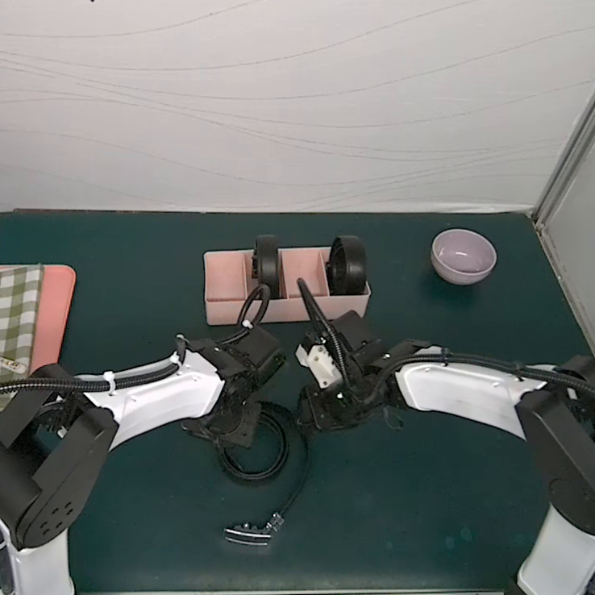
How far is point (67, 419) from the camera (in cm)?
53.3
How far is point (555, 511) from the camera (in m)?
0.525
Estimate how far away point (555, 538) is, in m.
0.578
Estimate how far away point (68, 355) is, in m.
1.038
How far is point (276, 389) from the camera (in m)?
0.781
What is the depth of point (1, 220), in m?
1.248
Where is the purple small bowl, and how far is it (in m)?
(459, 256), 1.138 m
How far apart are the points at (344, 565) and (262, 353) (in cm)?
32.9
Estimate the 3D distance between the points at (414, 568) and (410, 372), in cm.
33.4
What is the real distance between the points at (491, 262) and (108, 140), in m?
0.751
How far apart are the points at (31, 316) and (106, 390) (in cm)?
58.7
